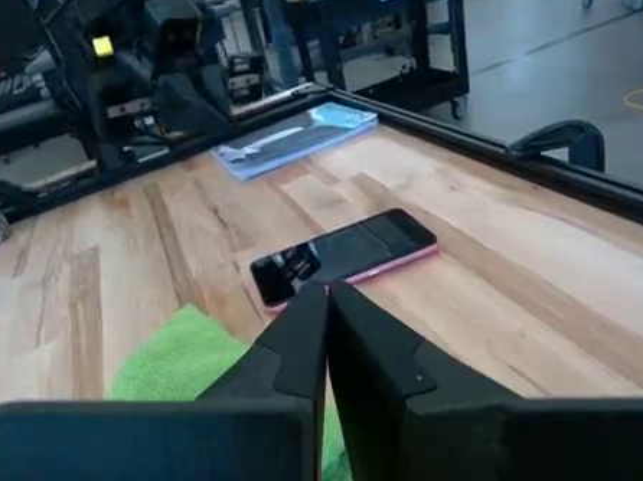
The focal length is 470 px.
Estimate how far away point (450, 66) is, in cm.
327.3
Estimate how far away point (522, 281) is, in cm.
33.2
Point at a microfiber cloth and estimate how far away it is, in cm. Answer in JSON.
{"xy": [189, 352], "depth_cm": 29.8}
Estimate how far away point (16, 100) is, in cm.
104.2
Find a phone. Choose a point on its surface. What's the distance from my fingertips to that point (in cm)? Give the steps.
Where the fingertips would meet: pixel (330, 304), depth: about 10.9 cm
Phone: pixel (384, 241), depth: about 40.2 cm
Forward = object depth - fingertip depth = 40.2 - 10.9 = 29.3 cm
Right of the fingertips: about 7.4 cm
Down from the fingertips: about -0.4 cm
Straight-line distance = sqrt(forward^2 + right^2 + down^2) = sqrt(29.3^2 + 7.4^2 + (-0.4)^2) = 30.2 cm
